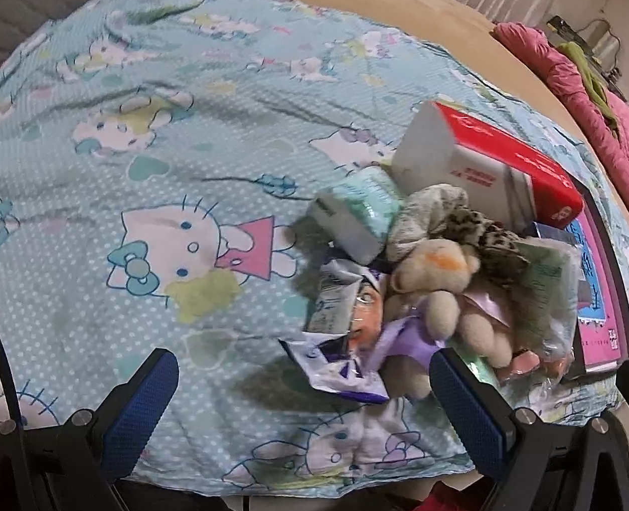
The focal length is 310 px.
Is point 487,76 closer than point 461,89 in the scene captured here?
No

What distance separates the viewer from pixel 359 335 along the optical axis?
0.515 ft

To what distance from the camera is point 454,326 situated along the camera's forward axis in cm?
14.9

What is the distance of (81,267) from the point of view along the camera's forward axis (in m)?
0.151

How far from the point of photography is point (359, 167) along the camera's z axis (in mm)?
267

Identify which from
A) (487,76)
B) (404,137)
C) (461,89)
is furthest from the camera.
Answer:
(487,76)

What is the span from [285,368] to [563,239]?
26.1 centimetres

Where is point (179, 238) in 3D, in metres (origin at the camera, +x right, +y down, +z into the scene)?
(-0.087, -0.011, 0.185)

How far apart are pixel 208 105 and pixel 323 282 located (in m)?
0.195

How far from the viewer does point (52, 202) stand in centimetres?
15.8

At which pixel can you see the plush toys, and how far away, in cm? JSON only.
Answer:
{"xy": [435, 294], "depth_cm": 16.0}

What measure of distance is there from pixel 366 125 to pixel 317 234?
0.159 metres

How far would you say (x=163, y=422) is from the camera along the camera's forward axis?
13.8cm

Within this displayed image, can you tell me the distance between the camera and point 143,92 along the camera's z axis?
0.750 ft

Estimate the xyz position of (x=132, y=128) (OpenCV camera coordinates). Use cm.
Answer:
(-16.0, -11.4, 22.2)

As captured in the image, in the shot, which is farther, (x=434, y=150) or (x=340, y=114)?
(x=340, y=114)

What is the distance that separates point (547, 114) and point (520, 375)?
2.487ft

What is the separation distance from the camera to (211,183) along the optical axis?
0.209m
